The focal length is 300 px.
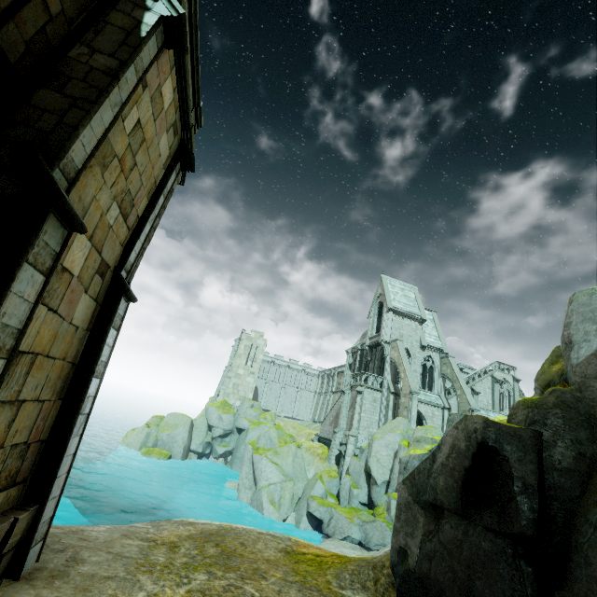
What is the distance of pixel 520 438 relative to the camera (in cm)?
683

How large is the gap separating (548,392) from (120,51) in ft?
37.4

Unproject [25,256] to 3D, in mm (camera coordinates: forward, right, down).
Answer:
(3770, -3446, -524)

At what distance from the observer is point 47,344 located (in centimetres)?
537

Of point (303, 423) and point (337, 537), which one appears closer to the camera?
point (337, 537)

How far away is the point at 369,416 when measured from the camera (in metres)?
32.2

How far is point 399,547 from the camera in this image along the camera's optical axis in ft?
28.0

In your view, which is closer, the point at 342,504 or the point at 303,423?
the point at 342,504

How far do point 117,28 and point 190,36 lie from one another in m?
3.01

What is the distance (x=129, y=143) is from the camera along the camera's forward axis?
21.1 ft

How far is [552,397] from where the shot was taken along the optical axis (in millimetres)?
7035

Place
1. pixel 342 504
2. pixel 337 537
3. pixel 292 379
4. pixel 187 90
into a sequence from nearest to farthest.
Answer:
pixel 187 90
pixel 337 537
pixel 342 504
pixel 292 379

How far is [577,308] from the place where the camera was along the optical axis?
7.52 m

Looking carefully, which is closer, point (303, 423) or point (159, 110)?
point (159, 110)

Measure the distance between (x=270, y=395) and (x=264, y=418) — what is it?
1778 cm

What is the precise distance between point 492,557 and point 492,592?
61 cm

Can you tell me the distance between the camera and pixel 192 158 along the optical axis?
30.5 feet

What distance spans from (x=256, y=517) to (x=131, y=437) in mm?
24629

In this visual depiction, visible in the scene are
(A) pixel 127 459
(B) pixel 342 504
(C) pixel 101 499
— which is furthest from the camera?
(A) pixel 127 459

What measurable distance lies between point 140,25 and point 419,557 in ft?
43.9

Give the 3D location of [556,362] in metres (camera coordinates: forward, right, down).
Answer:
(8.47, 7.32, 1.81)

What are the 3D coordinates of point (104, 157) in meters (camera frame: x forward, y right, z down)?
(5.73, -3.71, -2.71)

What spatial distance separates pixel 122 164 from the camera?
6434 mm
